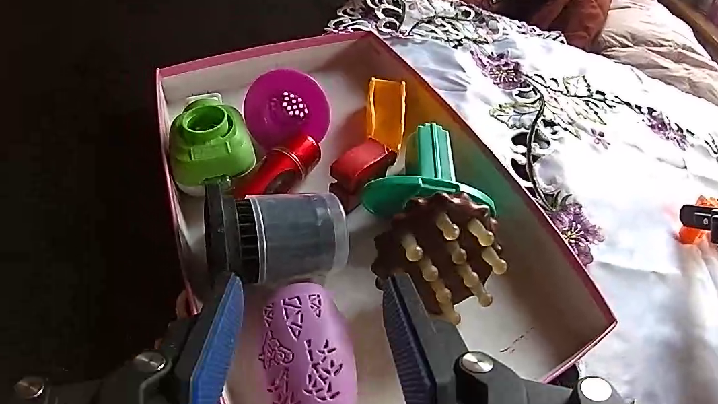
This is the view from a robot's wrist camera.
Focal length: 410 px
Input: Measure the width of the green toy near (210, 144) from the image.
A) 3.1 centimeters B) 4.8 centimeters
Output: B) 4.8 centimeters
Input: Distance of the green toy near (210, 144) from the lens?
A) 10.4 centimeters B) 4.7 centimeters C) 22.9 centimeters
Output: C) 22.9 centimeters
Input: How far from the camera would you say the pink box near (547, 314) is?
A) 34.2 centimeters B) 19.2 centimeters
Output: B) 19.2 centimeters
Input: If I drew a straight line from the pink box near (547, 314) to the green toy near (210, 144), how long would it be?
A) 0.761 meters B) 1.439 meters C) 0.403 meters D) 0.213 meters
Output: D) 0.213 meters
